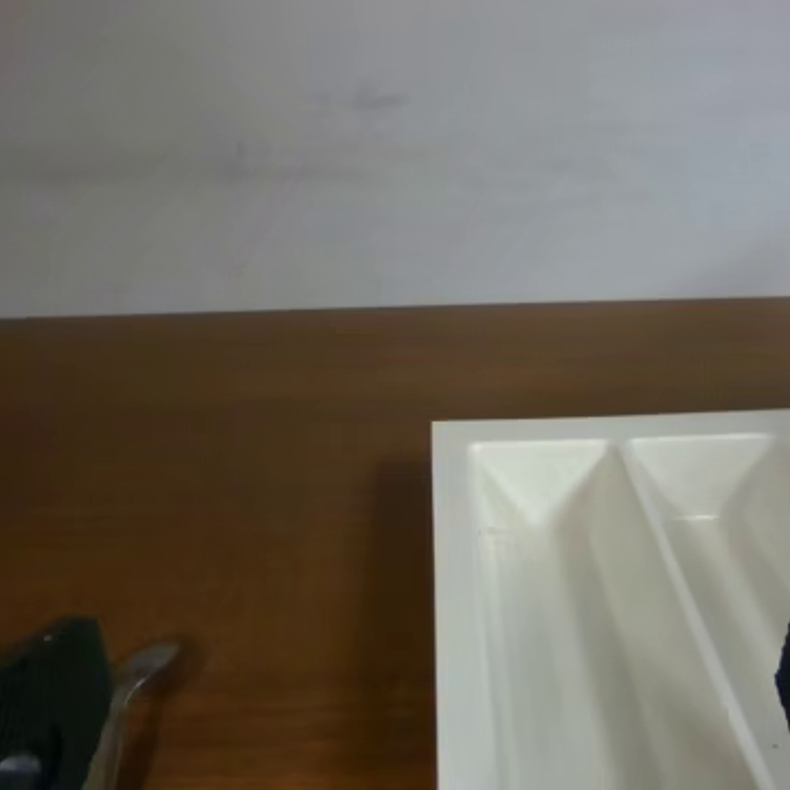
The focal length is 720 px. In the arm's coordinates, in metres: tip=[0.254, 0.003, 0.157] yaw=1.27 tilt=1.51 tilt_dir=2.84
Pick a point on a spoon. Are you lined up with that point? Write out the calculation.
Spoon: pixel (152, 657)
Where the gripper would land, going straight down: below the image
Error right in the image ≈ -0.126 m
Error up in the image ≈ 0.137 m
Image right, in the arm's axes = (cos(yaw), sin(yaw)) = (cos(1.27), sin(1.27)) = (0.296, 0.955)
Image up, in the arm's axes = (-sin(yaw), cos(yaw)) = (-0.955, 0.296)
Move = error right × image right + error up × image up = -0.126 × (0.296, 0.955) + 0.137 × (-0.955, 0.296) = (-0.168, -0.080) m
Target = tip + move = (0.254, 0.003) + (-0.168, -0.080) = (0.086, -0.077) m
Length of the move = √((-0.168)² + (-0.080)²) = 0.186 m
Lined up (within 0.02 m)? 0.186 ≥ 0.02, so no
